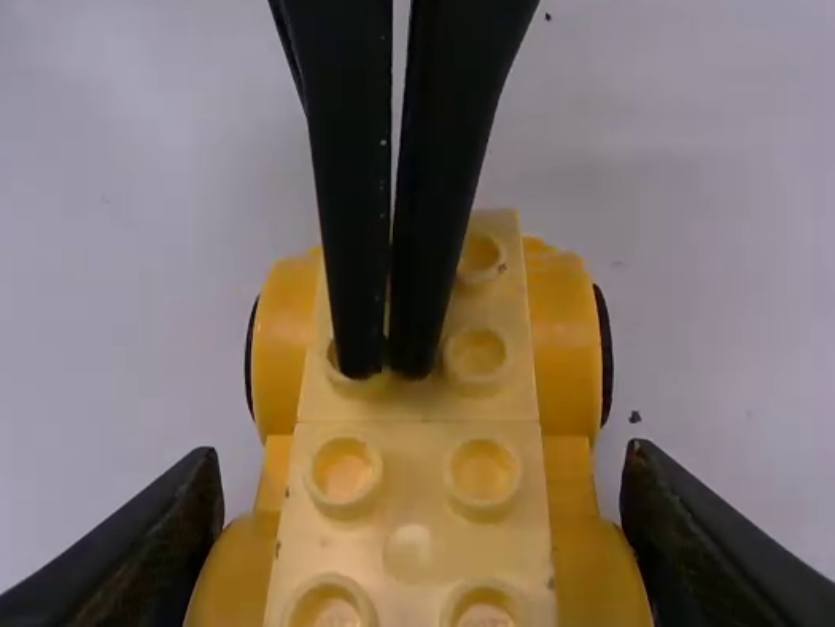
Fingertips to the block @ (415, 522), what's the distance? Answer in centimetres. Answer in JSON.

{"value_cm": 2.5}

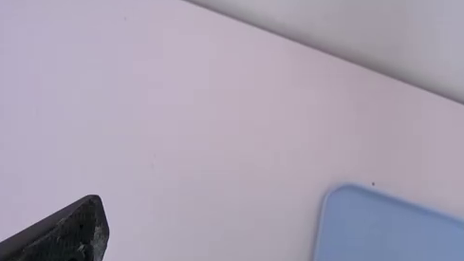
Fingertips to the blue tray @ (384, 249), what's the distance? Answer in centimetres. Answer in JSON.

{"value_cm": 36.0}

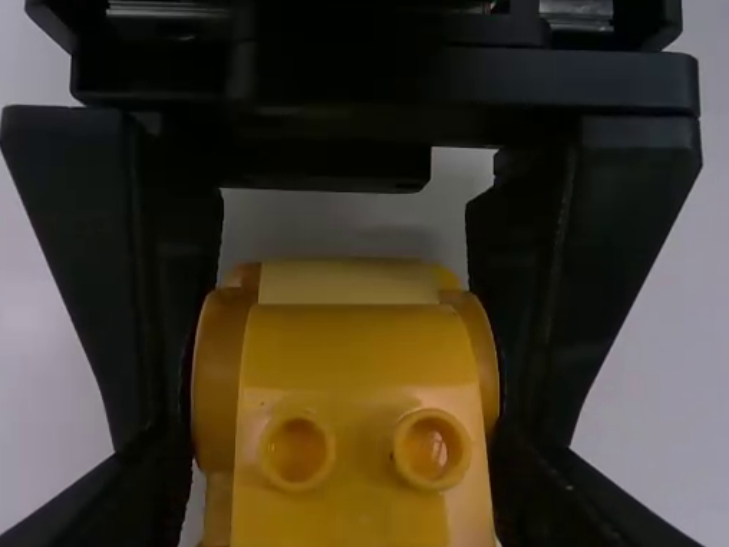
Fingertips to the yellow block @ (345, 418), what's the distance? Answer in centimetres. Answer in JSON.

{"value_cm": 2.3}

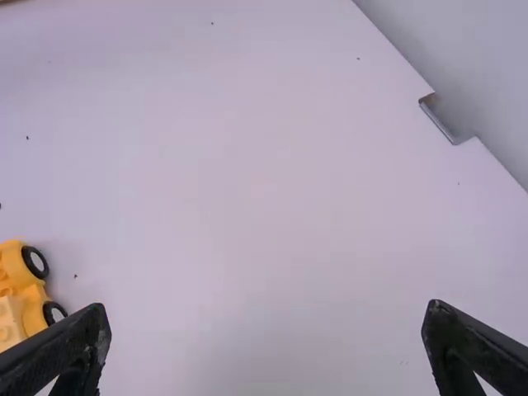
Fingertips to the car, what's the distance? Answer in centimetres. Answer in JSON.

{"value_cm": 20.6}

